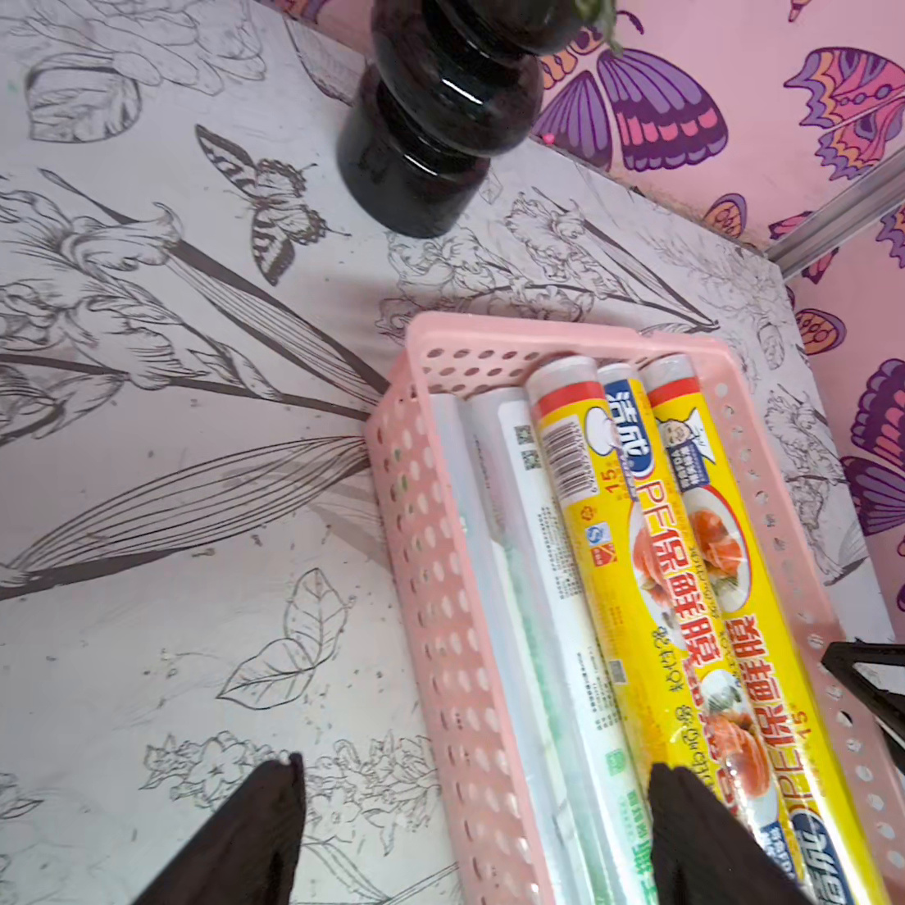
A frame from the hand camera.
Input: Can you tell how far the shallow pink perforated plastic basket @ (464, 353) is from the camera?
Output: about 25.0 cm
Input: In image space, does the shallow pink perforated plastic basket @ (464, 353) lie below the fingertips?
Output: no
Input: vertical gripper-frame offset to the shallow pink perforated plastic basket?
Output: 2.4 cm up
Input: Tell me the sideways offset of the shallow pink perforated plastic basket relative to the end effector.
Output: 0.6 cm left
